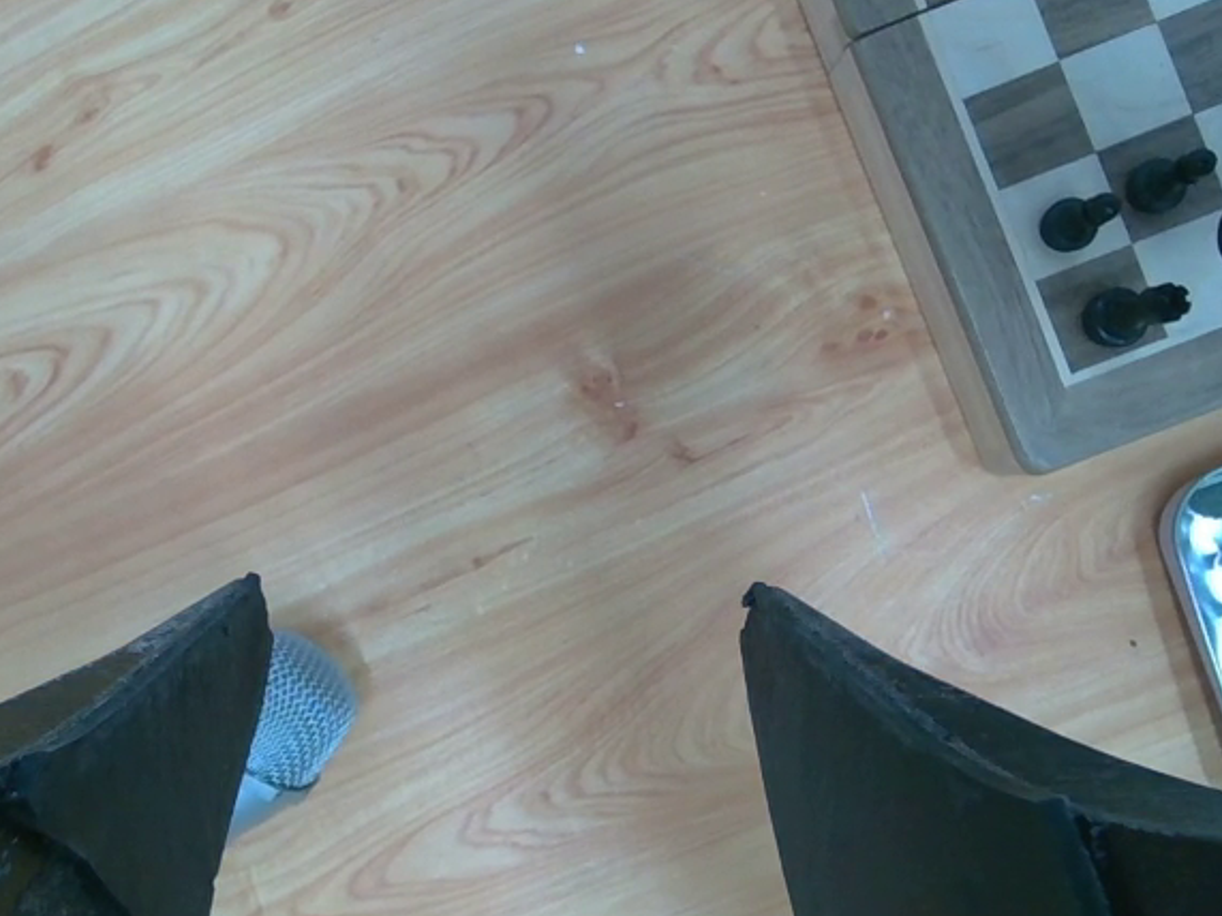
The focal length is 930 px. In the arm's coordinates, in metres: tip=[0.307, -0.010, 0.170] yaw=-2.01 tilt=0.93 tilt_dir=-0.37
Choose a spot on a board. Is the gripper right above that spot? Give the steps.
Board: pixel (1041, 78)
Spot straight below the gripper: (543, 566)
Offset right in the picture ≈ 0.149 m
Offset up in the picture ≈ 0.151 m
Picture right, in the arm's axes = (cos(yaw), sin(yaw)) = (cos(-2.01), sin(-2.01)) = (-0.425, -0.905)
Picture up, in the arm's axes = (-sin(yaw), cos(yaw)) = (0.905, -0.425)
Move = offset right * picture right + offset up * picture up = 0.149 * (-0.425, -0.905) + 0.151 * (0.905, -0.425) = (0.073, -0.199) m
New position = tip + move = (0.307, -0.010) + (0.073, -0.199) = (0.380, -0.209) m
Distance to move = sqrt(0.073^2 + (-0.199)^2) = 0.212 m
Lined up (within 0.02 m)? 0.212 >= 0.02, so no
